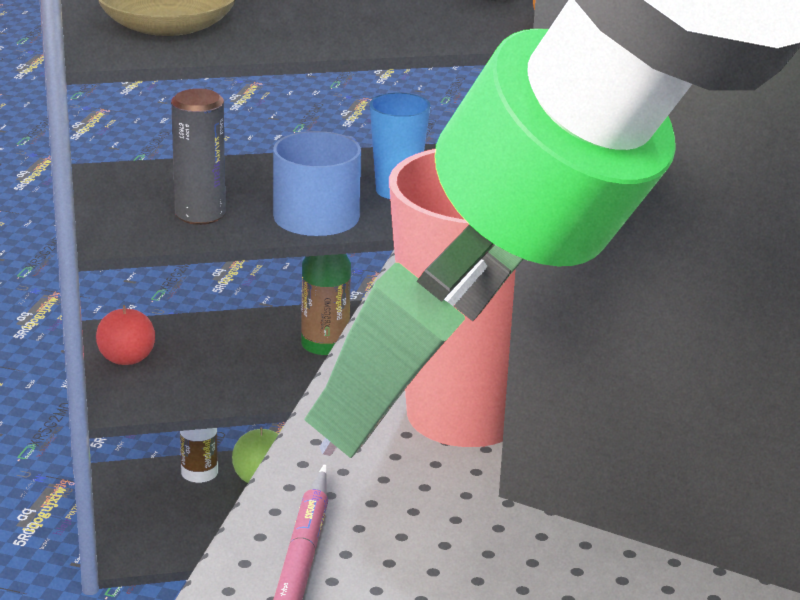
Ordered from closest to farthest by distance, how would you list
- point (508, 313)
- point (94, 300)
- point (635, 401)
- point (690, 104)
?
point (690, 104), point (635, 401), point (508, 313), point (94, 300)

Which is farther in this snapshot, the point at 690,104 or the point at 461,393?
the point at 461,393

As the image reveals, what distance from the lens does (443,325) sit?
19.66 inches

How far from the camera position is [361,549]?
0.691 meters

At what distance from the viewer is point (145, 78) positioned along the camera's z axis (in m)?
1.671

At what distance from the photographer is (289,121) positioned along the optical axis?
3.097 m

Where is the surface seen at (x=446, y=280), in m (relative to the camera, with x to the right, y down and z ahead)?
(0.013, -0.006, 0.503)

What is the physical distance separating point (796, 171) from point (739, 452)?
0.118m

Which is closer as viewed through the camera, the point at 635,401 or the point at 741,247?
the point at 741,247

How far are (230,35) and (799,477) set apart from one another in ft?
3.900

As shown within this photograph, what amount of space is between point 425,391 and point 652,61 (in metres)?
0.313

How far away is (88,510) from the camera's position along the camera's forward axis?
188.9 cm

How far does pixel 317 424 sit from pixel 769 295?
17.5 cm

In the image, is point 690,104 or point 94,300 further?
point 94,300

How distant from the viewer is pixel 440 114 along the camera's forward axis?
3146 millimetres

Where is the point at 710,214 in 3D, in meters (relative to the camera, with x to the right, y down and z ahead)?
(0.111, -0.030, 0.625)

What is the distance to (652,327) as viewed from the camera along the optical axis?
25.82 inches

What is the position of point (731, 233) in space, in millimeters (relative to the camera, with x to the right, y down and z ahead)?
(118, -24, 624)

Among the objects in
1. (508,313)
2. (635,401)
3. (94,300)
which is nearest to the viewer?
(635,401)

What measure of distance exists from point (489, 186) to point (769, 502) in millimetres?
221

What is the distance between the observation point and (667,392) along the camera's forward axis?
2.182 feet

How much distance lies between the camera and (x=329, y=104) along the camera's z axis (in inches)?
124.76

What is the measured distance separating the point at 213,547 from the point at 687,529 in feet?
0.611
